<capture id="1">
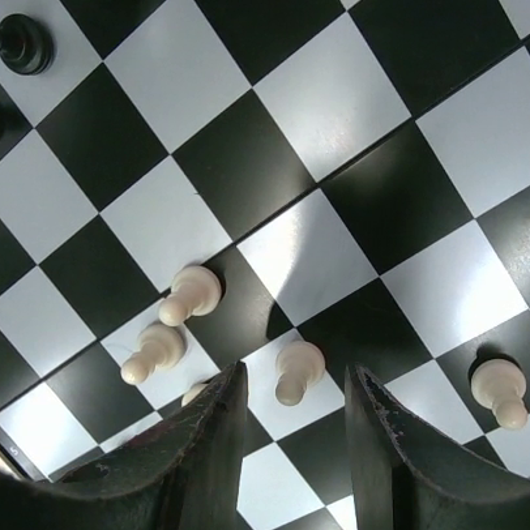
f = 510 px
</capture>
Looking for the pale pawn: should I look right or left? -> right
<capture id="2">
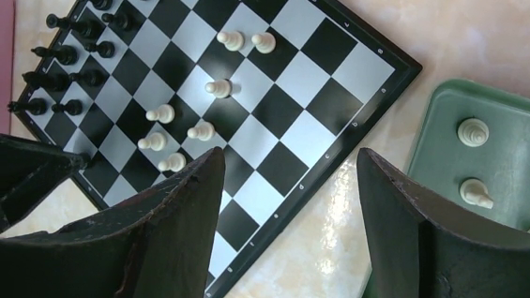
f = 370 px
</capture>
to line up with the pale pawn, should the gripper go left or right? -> left
